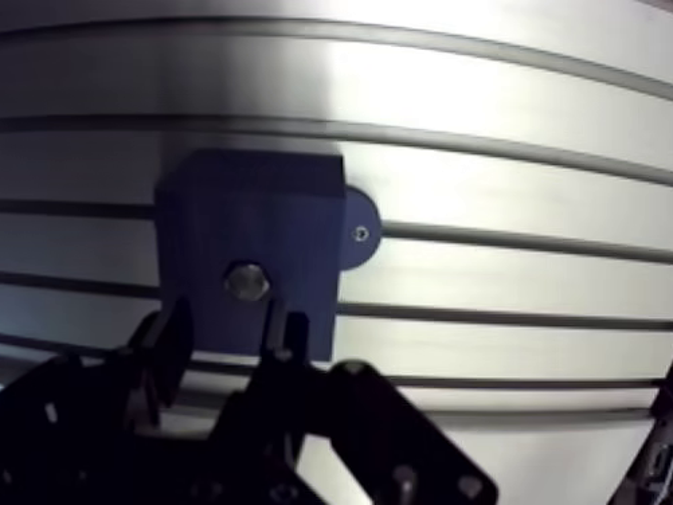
From the lens, the round flange at column 359, row 231 is about 26.3 centimetres away.
From the lens, the point at column 135, row 341 is about 15.1 centimetres away.
From the lens, the point at column 464, row 359 is about 30.5 centimetres away.
